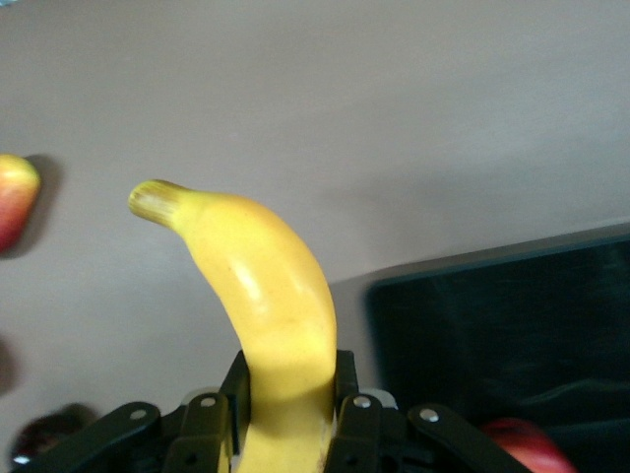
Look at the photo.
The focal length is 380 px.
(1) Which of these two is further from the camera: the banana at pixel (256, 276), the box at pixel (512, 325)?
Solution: The box.
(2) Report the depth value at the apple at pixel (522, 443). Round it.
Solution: Roughly 11 in.
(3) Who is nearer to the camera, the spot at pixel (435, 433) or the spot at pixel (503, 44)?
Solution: The spot at pixel (435, 433).
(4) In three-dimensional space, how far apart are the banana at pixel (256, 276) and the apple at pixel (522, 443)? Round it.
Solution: Roughly 11 in.
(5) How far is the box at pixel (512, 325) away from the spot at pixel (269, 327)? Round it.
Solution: Roughly 11 in.
